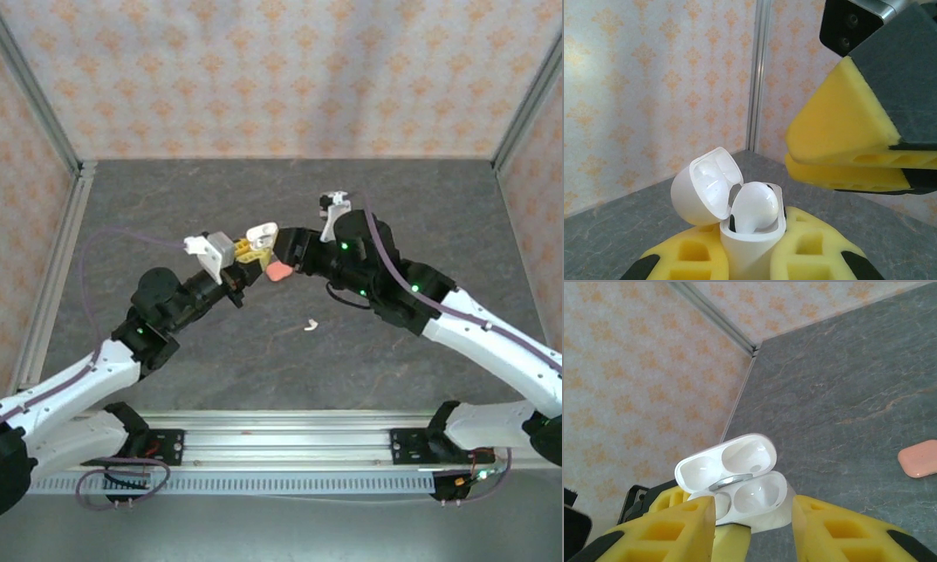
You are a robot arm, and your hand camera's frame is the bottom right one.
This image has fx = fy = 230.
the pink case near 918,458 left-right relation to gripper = right
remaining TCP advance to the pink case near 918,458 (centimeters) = 19
